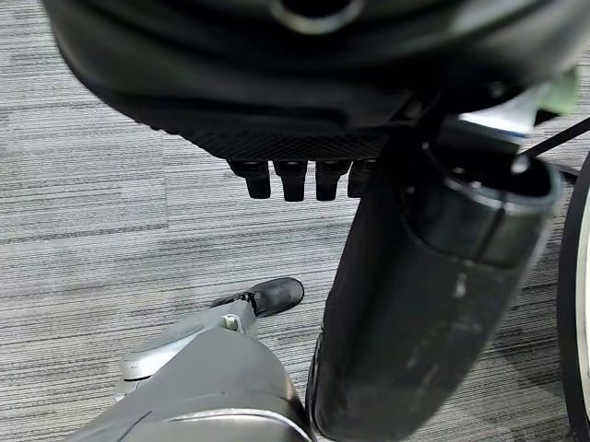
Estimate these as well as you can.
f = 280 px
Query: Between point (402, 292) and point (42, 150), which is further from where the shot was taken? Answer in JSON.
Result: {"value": "point (42, 150)"}
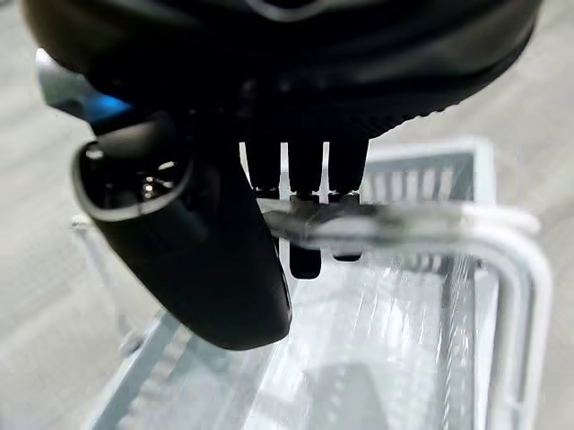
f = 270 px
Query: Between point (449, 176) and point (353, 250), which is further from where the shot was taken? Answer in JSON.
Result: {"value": "point (449, 176)"}
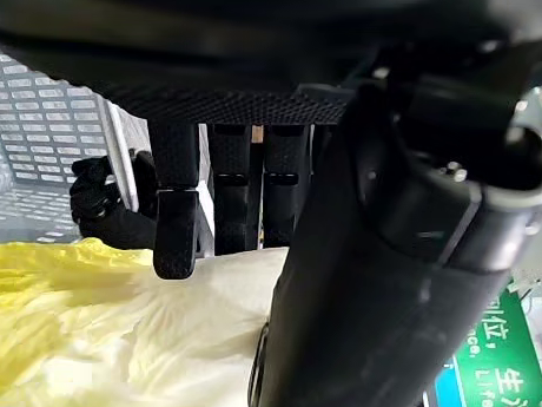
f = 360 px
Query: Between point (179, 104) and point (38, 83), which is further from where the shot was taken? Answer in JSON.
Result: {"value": "point (38, 83)"}
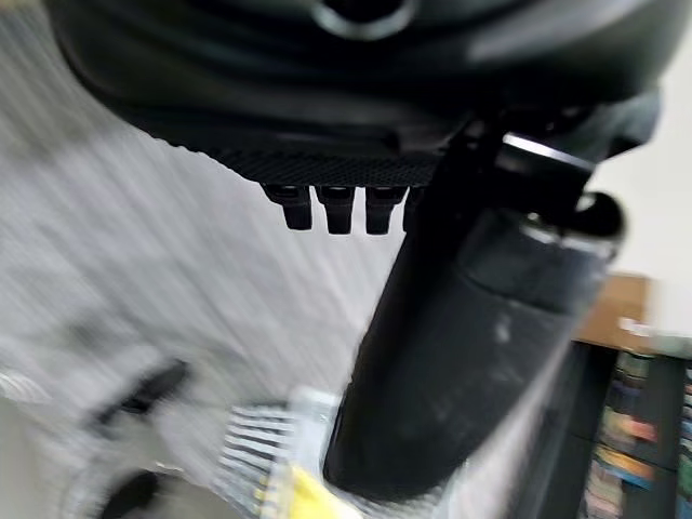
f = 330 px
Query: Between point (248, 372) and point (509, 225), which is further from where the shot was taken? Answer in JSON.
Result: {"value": "point (248, 372)"}
